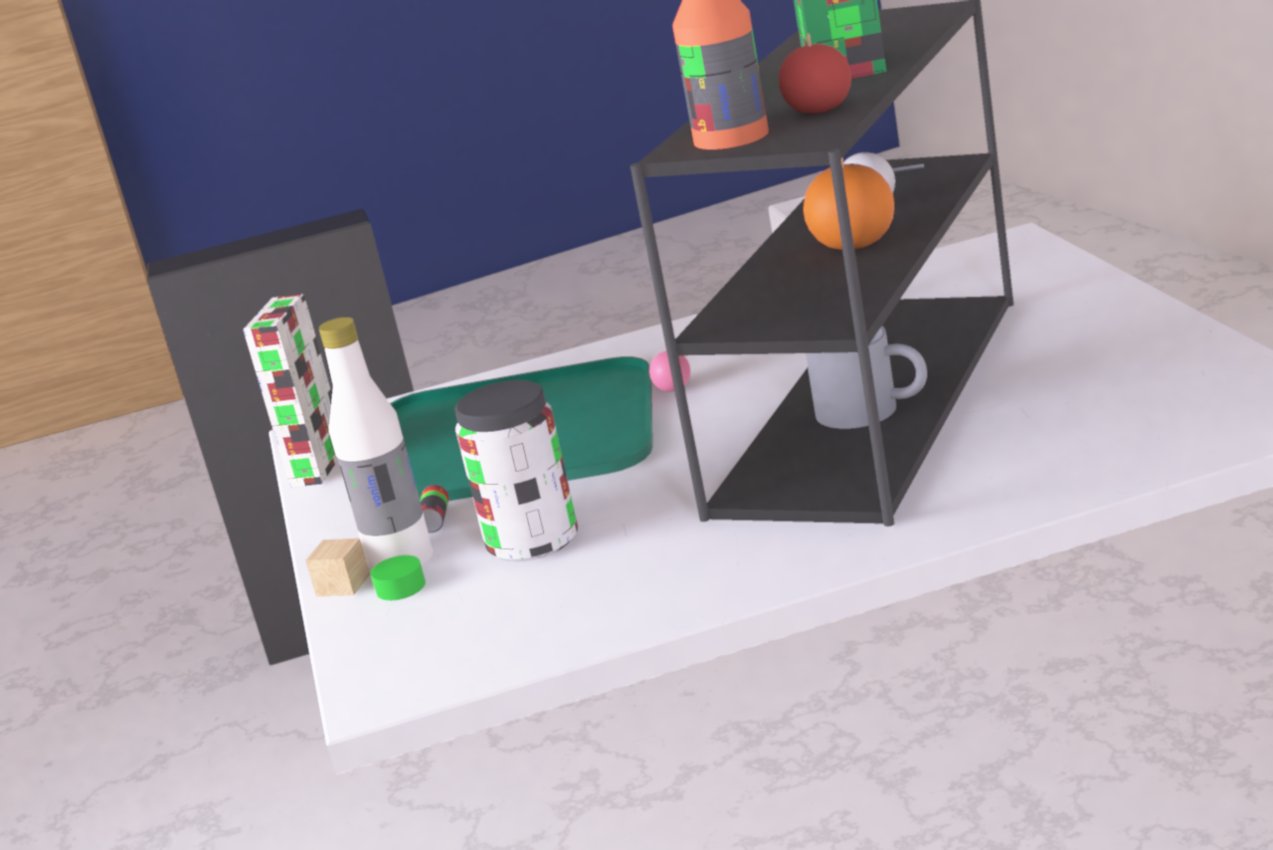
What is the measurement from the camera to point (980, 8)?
175.0cm

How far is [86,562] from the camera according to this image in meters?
3.927

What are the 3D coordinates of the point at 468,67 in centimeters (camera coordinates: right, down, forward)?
(-48.0, -102.5, 505.2)

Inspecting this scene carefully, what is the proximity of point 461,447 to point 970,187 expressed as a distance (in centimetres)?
57.8

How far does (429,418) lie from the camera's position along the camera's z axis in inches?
74.38

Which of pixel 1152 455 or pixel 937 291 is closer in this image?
pixel 1152 455

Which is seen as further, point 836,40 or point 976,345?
point 976,345

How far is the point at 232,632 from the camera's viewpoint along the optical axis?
11.452 feet

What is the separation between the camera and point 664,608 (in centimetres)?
142.8

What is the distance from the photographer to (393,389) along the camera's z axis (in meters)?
3.205

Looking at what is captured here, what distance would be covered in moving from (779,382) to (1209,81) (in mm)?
2780

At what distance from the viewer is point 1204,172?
4311 mm

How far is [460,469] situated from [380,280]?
1.437 metres

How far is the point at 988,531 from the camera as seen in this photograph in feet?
4.731

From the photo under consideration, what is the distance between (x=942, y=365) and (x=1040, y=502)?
0.297m

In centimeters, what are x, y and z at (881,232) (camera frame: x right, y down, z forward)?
(22.2, -17.5, 159.9)

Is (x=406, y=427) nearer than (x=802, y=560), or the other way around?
(x=802, y=560)
